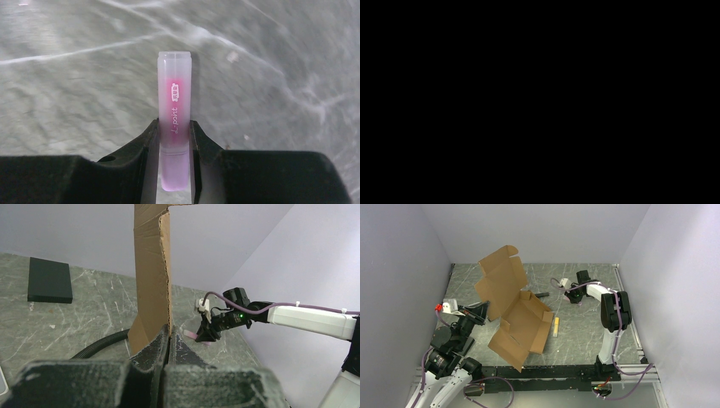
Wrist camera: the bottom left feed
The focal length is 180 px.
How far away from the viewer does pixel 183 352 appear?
89 mm

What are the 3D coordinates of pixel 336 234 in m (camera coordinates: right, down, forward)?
(0.596, -0.277, 0.690)

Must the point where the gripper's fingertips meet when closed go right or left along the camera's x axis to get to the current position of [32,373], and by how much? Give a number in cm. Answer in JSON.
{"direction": "left", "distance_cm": 2.0}

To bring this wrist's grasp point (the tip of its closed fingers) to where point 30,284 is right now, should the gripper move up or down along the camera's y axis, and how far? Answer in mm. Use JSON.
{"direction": "up", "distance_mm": 75}

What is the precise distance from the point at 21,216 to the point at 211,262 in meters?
0.711

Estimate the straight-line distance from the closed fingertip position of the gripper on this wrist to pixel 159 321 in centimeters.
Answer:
2.4

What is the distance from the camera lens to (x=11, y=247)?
1.742 feet

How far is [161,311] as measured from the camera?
0.162m

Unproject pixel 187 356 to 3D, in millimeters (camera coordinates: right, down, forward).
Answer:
(4, 23, 84)

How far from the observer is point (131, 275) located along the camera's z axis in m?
0.773

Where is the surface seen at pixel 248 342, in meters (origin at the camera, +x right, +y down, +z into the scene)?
(0.348, 0.180, 0.927)

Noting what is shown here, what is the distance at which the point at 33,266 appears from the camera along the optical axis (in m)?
0.518

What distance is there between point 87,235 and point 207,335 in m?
0.523

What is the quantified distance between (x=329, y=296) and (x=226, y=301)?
42.9 cm

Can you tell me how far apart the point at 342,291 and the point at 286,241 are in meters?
0.317

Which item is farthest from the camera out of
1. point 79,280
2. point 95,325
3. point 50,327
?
point 79,280

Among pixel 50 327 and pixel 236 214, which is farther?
pixel 236 214

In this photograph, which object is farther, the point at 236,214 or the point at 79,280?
the point at 236,214

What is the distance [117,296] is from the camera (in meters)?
0.646

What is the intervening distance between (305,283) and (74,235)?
88.7 centimetres

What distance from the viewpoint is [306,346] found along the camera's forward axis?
73.4 cm

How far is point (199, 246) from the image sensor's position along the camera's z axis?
801mm

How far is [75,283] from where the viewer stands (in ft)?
1.920

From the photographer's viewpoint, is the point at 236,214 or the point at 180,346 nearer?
the point at 180,346

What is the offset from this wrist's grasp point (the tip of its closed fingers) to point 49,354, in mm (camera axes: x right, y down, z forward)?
(-285, 88, 257)

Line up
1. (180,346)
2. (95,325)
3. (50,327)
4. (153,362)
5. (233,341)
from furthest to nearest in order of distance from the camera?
(233,341) → (95,325) → (50,327) → (180,346) → (153,362)

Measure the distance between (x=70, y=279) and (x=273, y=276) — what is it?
33.30 inches
